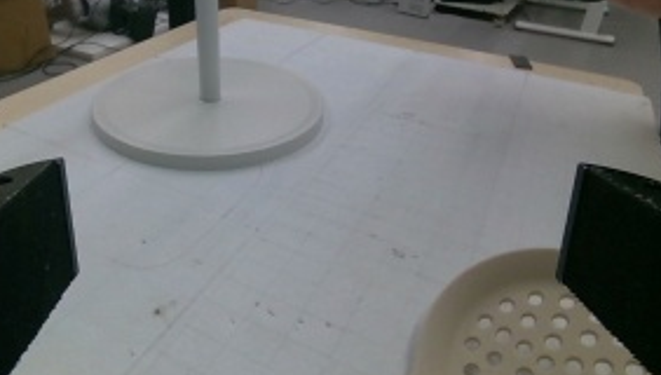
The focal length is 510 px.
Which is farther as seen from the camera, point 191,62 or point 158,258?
point 191,62

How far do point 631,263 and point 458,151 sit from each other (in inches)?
14.26

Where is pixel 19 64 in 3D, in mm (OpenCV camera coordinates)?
(-1341, -530, 2016)

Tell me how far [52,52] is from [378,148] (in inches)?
86.22

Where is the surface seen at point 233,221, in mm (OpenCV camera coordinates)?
(-65, 22, 333)

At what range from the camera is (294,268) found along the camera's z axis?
304mm

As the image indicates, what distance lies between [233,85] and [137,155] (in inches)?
5.62

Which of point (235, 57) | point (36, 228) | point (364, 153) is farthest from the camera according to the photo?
point (235, 57)

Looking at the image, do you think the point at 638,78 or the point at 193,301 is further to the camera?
the point at 638,78

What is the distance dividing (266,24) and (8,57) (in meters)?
1.814

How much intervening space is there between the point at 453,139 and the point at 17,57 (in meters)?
2.170

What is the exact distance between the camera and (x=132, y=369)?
235 millimetres

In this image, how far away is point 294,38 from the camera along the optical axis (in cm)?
66.1

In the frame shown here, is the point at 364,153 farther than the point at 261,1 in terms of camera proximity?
No

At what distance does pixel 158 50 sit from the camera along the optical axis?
603 millimetres

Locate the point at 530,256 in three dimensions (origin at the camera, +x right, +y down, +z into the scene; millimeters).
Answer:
(97, 33, 265)

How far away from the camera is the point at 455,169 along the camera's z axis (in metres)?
0.419

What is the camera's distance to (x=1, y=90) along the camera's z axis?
1.847 meters

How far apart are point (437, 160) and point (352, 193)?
0.091 m

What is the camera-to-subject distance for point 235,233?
1.060ft

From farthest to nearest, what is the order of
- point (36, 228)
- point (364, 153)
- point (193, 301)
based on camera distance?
point (364, 153)
point (193, 301)
point (36, 228)

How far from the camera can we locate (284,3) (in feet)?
10.332

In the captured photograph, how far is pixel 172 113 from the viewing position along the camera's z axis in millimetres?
426
